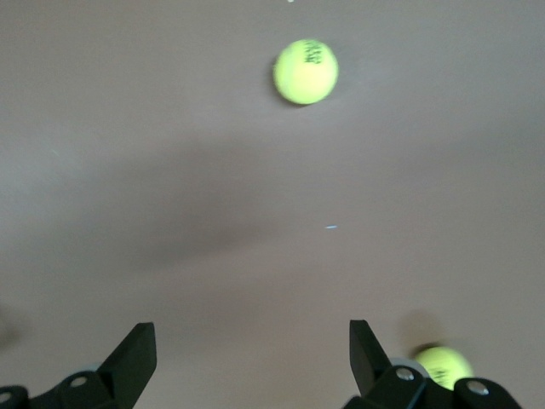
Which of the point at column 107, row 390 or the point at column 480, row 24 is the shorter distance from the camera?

the point at column 107, row 390

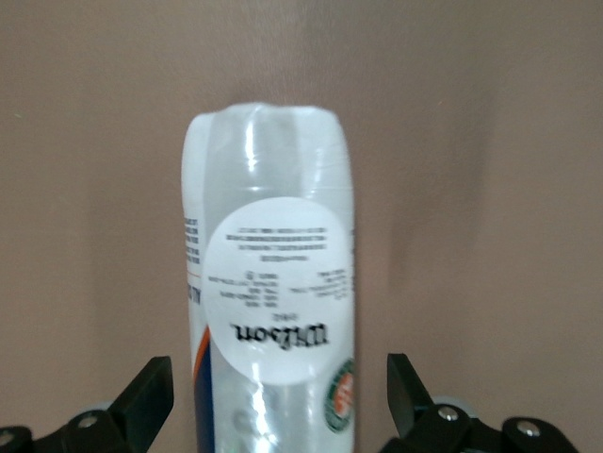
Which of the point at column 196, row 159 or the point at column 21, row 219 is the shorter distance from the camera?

the point at column 196, row 159

